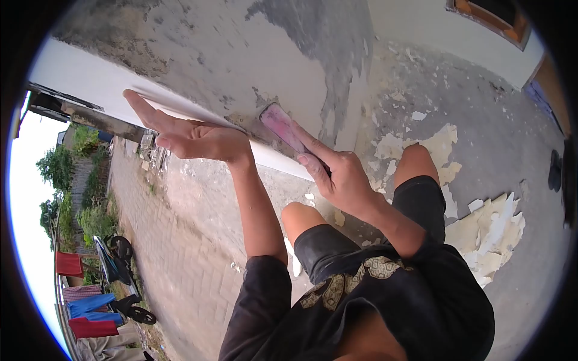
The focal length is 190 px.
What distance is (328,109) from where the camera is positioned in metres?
0.391

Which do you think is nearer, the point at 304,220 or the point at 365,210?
the point at 365,210

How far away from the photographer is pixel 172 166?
61.73 inches

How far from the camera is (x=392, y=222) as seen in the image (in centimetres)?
24.3

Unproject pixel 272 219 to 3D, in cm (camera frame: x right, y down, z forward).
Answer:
(-3.6, 6.1, 29.4)

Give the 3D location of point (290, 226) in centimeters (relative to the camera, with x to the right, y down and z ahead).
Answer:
(-1.3, 16.1, 64.4)

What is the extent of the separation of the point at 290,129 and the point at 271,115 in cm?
3.0

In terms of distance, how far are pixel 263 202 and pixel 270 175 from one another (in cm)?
75.7

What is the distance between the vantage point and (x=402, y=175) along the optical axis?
486 mm

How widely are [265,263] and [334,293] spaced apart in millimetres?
132

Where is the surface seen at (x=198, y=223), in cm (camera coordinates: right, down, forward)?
(-74.4, 32.7, 127.7)

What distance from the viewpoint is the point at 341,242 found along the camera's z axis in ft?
1.846

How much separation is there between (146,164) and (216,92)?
2.740 metres

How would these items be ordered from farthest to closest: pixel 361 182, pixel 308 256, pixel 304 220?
pixel 304 220
pixel 308 256
pixel 361 182

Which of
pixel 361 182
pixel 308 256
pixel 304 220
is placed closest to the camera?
pixel 361 182

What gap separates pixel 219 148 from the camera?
0.158 metres

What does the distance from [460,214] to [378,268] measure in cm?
60.1

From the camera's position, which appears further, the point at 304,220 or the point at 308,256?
the point at 304,220

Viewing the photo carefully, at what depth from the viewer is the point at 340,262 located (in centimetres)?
47.8

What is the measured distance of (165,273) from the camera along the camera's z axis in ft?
4.913

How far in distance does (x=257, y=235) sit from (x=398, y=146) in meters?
0.665

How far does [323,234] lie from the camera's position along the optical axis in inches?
22.26
